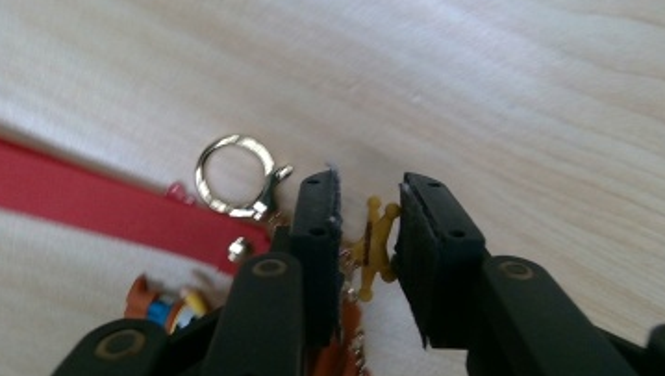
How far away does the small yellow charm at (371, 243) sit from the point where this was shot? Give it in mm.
115mm.
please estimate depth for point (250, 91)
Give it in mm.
122mm.
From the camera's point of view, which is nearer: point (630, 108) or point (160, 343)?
Point (160, 343).
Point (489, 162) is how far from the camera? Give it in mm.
136mm.
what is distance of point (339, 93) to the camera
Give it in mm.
126mm.
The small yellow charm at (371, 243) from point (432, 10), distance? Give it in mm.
74mm.
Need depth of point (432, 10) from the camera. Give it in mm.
124mm.
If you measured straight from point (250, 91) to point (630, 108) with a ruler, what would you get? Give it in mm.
130mm.
